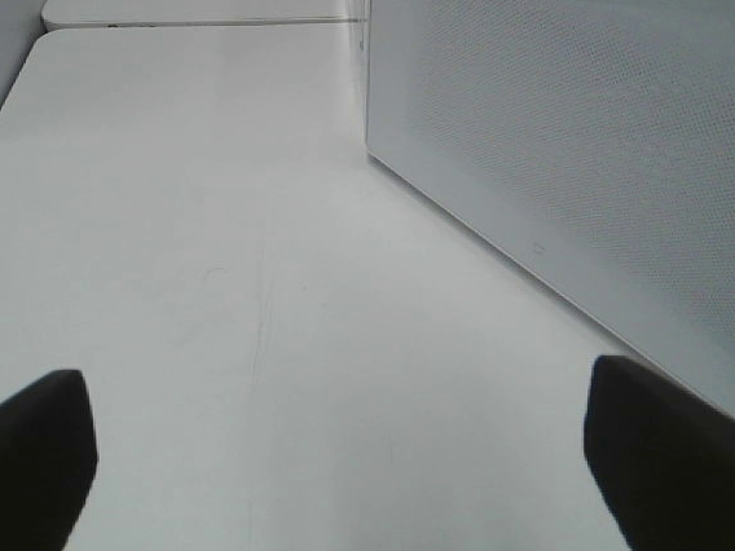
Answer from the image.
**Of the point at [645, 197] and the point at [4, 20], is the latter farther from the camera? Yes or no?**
Yes

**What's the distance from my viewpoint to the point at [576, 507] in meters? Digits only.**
0.367

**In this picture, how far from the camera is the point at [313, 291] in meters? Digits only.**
0.463

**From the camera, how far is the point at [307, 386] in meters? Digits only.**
0.413

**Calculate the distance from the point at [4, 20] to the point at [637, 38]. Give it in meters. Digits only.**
0.598

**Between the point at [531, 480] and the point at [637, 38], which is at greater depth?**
point at [531, 480]

